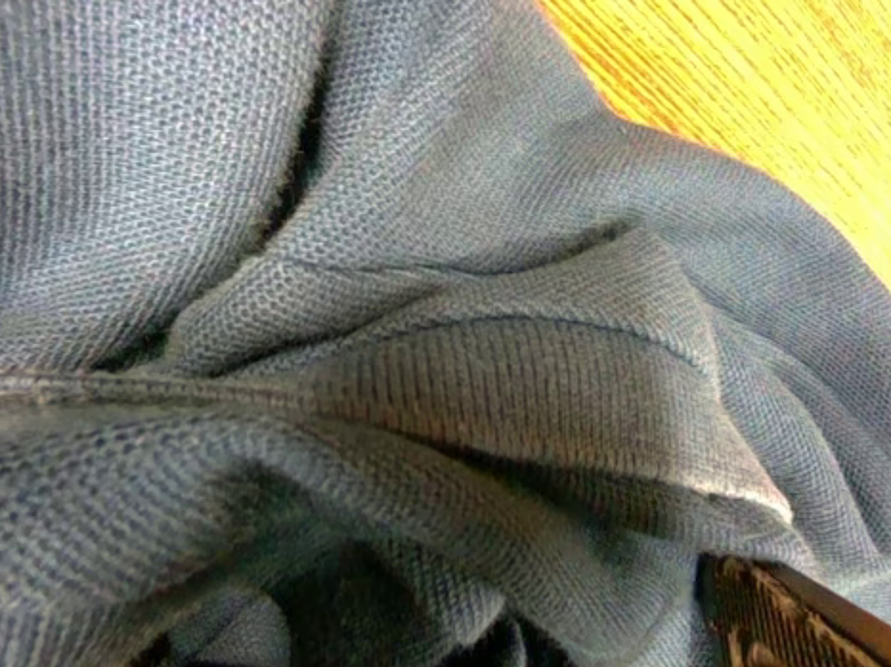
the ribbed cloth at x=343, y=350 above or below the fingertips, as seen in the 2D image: Above.
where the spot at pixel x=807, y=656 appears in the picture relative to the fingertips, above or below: Below.
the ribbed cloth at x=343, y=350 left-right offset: 11 millimetres to the left.
